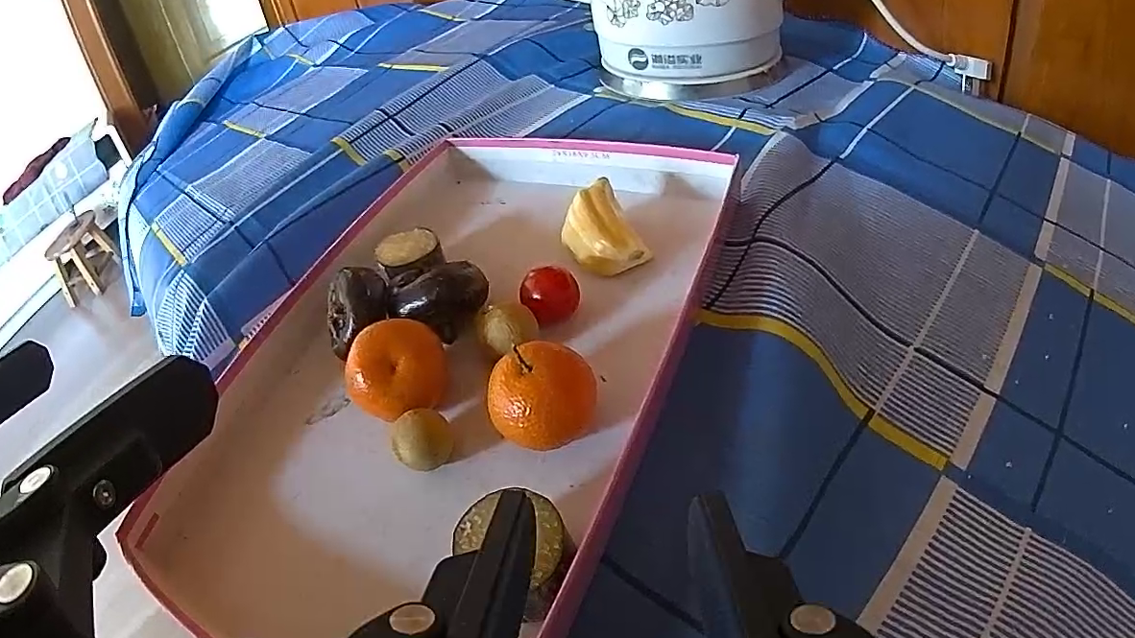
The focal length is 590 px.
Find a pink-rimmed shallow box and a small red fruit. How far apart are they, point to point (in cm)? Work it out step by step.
Pink-rimmed shallow box: pixel (289, 530), depth ≈ 20.6 cm
Small red fruit: pixel (551, 292), depth ≈ 25.0 cm
Offset across the image ≈ 14.3 cm
Depth offset = 25.0 - 20.6 = 4.4 cm
Distance = sqrt(offset across the image^2 + depth offset^2) = sqrt(14.3^2 + 4.4^2) = 15.0 cm
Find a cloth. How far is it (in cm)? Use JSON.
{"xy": [1009, 391], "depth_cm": 21.4}
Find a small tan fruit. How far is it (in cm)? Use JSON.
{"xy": [422, 435], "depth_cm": 20.6}
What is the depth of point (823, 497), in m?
0.19
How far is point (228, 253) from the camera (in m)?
0.35
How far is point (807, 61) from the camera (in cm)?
44.5
